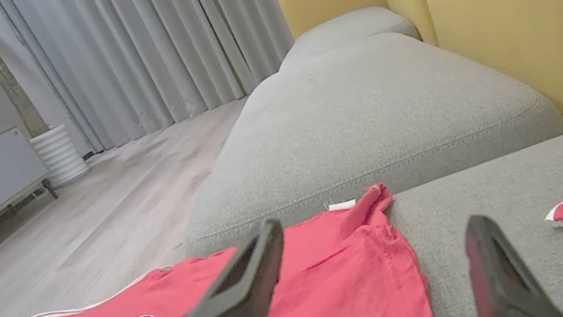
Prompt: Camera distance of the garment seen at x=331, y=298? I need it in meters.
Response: 0.252 meters

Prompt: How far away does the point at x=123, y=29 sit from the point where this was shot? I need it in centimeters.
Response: 375.5 centimeters

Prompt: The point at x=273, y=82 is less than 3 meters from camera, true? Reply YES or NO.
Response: YES

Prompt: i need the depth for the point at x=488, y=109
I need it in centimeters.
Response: 56.4 centimeters

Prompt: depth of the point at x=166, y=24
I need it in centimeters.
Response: 370.7 centimeters

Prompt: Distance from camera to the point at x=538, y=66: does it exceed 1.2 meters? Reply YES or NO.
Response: NO

